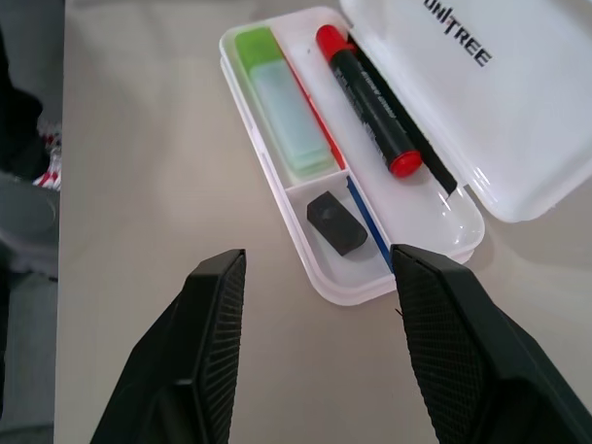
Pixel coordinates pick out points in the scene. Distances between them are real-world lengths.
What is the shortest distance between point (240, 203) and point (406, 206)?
89 mm

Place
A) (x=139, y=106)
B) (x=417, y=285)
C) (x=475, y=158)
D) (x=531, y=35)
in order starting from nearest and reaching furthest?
(x=417, y=285) → (x=531, y=35) → (x=475, y=158) → (x=139, y=106)

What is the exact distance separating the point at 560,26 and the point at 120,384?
17.0cm

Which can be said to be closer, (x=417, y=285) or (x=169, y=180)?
(x=417, y=285)

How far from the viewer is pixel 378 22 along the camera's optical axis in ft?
0.76

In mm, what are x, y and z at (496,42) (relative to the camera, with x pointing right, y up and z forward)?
(83, 75, 160)

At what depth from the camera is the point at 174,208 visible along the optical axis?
0.21 m

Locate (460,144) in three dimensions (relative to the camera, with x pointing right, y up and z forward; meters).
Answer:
(0.083, 0.039, 0.195)

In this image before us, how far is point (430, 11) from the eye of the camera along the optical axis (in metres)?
0.19

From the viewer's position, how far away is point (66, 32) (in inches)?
11.01

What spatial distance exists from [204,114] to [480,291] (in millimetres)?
212

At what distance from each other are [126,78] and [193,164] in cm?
9.2

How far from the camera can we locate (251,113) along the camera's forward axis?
0.788ft

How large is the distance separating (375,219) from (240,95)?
117mm

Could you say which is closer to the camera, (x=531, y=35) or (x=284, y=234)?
(x=531, y=35)

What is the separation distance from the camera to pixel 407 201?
0.673 ft

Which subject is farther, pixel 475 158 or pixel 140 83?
pixel 140 83

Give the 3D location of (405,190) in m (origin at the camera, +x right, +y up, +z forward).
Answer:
(0.059, 0.017, 0.209)

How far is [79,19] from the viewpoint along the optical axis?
11.37 inches

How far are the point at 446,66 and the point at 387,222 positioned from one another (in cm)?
8.2

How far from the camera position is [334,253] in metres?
0.19

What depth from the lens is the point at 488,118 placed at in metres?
0.17

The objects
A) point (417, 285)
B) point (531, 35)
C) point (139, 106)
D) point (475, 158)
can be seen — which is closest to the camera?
point (417, 285)
